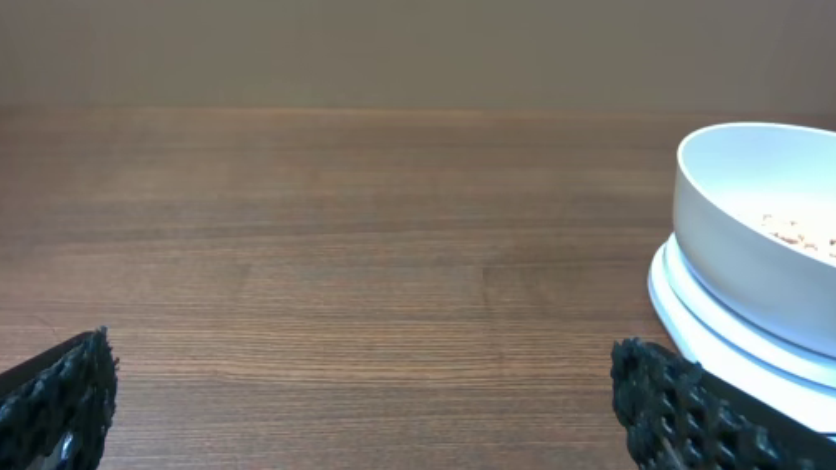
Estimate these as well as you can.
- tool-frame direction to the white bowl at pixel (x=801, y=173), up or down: down
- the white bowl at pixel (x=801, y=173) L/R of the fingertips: right
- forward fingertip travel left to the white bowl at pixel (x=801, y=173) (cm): 24.1
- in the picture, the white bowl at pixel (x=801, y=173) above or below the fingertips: above
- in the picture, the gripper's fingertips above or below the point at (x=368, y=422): above
